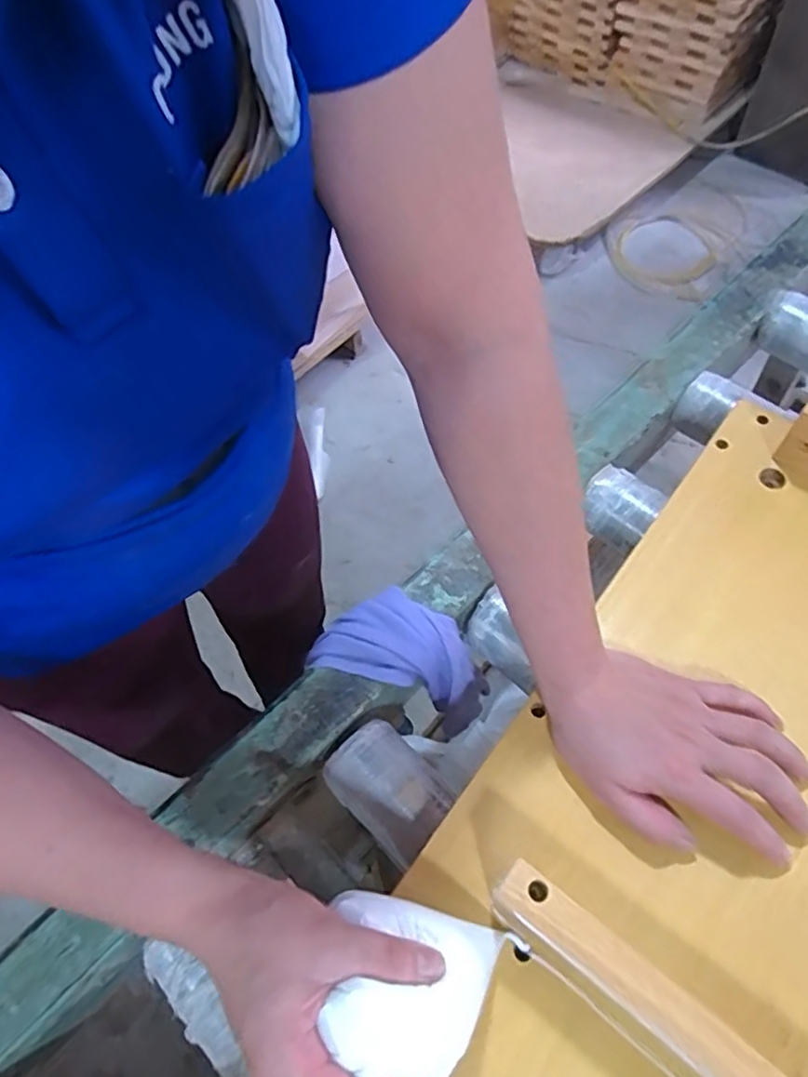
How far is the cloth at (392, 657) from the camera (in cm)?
52.6
